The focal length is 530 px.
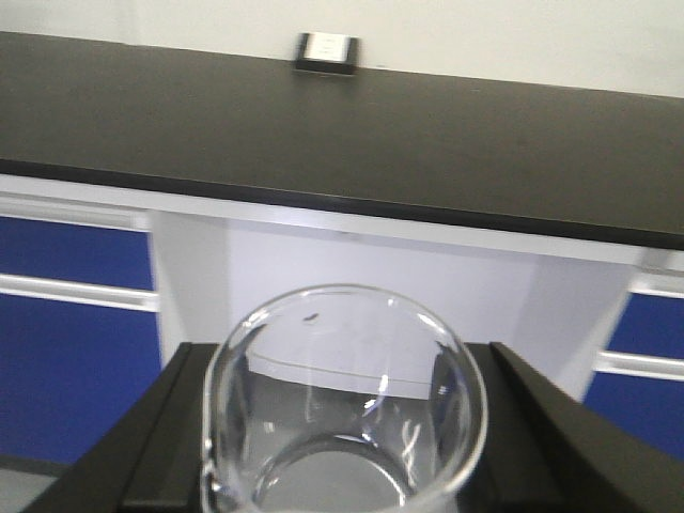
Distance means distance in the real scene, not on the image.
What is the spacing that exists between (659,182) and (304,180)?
54.0 centimetres

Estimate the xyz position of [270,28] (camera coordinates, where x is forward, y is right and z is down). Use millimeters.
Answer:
(1304, -166, -514)

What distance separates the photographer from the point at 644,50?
123.3cm

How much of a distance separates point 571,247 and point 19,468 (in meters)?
1.18

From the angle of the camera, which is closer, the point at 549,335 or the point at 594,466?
the point at 594,466

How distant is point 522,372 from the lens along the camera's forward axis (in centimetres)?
10.4

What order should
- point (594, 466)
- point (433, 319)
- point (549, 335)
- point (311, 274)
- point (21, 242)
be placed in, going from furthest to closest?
1. point (311, 274)
2. point (549, 335)
3. point (21, 242)
4. point (433, 319)
5. point (594, 466)

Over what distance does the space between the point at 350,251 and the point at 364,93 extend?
343mm

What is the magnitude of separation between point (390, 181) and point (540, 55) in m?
0.74

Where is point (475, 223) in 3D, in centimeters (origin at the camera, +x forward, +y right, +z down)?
(69.1, 17.7, -1.9)

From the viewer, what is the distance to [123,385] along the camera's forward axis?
37.29 inches

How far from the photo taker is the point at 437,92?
3.842 feet

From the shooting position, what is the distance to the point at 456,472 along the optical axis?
87 millimetres

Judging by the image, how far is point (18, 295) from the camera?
87.0 cm

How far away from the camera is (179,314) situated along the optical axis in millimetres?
944

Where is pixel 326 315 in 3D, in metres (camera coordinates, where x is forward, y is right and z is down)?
(0.120, -0.003, 0.017)

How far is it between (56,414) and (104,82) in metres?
0.64

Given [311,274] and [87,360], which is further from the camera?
[311,274]

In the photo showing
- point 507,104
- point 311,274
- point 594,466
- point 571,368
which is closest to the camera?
point 594,466

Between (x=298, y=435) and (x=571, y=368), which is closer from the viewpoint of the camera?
(x=298, y=435)

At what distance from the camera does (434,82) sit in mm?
1244

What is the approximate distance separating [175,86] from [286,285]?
49.7 centimetres

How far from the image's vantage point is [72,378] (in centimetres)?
95.3
